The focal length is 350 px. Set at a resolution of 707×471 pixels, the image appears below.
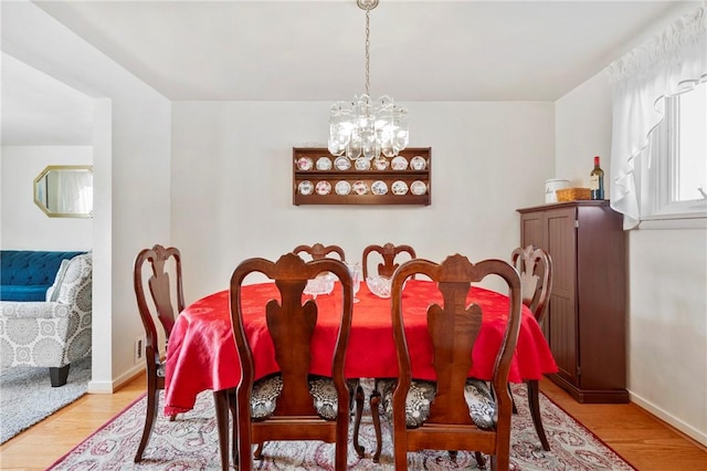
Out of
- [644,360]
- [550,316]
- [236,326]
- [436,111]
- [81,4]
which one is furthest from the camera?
[436,111]

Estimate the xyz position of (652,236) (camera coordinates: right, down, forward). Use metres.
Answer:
(1.95, 0.00, 2.29)

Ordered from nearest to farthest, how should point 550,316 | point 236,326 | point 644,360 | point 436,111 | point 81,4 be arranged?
point 236,326, point 81,4, point 644,360, point 550,316, point 436,111

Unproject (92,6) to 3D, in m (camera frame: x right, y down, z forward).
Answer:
(-1.46, -1.28, 1.96)

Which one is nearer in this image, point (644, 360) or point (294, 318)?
point (294, 318)

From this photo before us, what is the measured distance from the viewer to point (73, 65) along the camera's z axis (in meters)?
2.34

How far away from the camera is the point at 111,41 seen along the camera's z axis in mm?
2336

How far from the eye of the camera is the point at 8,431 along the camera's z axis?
2.03m

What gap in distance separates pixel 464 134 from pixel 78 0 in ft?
9.78

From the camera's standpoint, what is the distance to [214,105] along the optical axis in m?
3.41

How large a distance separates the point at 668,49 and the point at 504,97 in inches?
51.8

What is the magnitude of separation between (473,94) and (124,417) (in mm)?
3664

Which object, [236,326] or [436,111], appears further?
[436,111]

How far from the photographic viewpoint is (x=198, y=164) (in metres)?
3.40

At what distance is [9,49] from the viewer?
2004 mm

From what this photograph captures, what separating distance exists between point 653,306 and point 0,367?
15.6 ft

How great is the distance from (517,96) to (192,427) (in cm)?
366

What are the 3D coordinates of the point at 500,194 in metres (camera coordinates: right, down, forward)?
(1.42, -0.40, 3.38)

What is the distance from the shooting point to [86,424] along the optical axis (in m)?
2.15

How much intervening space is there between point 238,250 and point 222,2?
2096mm

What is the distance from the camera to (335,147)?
2.14 metres

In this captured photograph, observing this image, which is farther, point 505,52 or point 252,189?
point 252,189

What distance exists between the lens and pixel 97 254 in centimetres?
261
